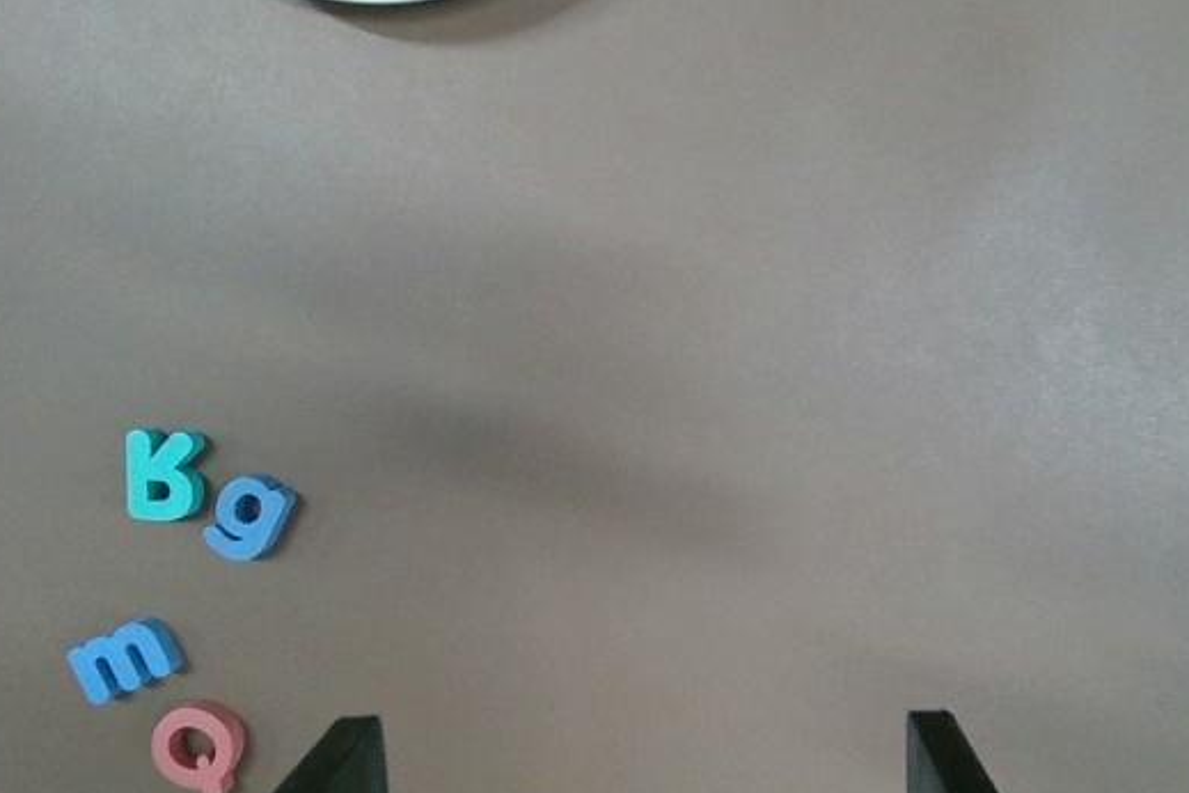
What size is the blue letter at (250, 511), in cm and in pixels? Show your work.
True size ≈ 3.5 cm
Edges: (227, 558), (267, 478)
Size in pixels = √((267 - 227)² + (558 - 478)²) = 89 px
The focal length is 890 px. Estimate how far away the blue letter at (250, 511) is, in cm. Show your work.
Depth = focal length · true size / size in pixels = 890 · 3.5 / 89 = 35.0 cm
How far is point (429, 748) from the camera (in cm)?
34.3
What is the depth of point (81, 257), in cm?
32.8
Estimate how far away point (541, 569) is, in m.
0.33
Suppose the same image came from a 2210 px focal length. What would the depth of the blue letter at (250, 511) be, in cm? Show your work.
Depth = focal length · true size / size in pixels = 2210 · 3.5 / 89 = 86.9 cm
